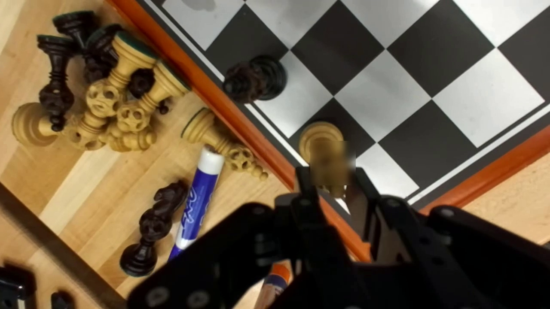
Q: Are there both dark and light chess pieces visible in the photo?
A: Yes, both are visible.
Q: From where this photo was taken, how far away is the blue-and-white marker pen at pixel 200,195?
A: approximately 24.4 cm
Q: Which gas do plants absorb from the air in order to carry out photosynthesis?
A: Plants absorb carbon dioxide from the air for photosynthesis.
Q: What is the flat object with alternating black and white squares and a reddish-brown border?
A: It is a chessboard.
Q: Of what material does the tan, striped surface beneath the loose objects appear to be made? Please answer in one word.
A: Wood
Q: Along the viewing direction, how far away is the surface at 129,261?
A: approximately 26.7 cm
